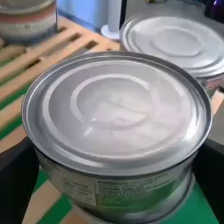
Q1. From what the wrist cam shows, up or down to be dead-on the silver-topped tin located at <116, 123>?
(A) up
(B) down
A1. (A)

